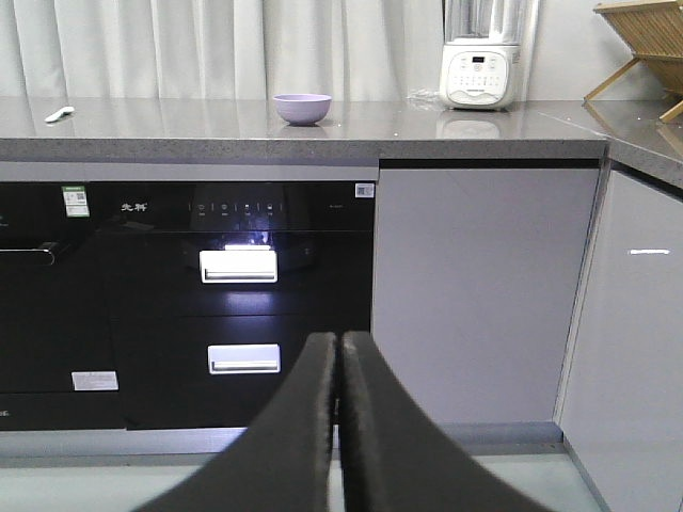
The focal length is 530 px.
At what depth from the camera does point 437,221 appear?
3.714ft

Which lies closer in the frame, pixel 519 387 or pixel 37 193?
pixel 37 193

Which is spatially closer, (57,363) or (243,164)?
(243,164)

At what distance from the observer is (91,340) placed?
1210 millimetres

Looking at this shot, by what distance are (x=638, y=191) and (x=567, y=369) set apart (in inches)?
19.20

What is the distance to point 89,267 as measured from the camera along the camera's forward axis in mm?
1145

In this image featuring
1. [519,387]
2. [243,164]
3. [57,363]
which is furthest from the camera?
[519,387]

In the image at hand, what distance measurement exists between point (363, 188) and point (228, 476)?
1053 mm

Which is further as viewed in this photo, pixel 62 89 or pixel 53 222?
pixel 62 89

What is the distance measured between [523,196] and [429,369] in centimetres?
46.6

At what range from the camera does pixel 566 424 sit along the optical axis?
128.1 cm

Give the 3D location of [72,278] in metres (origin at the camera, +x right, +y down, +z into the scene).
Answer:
(-0.576, 0.084, 1.151)

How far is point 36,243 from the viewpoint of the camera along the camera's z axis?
44.05 inches

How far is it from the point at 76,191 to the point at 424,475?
45.66 inches

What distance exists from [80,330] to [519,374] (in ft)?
3.361

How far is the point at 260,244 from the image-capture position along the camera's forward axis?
3.755 feet

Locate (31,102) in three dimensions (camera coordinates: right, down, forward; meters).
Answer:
(-0.847, -0.376, 1.470)

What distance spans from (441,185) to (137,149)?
0.611m

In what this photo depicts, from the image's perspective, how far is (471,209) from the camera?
1124 mm

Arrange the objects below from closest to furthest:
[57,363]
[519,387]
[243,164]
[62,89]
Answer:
[243,164], [57,363], [519,387], [62,89]

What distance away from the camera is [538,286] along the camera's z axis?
3.937ft

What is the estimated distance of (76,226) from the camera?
3.643ft

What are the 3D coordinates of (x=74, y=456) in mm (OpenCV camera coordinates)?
(-666, 542, 1342)
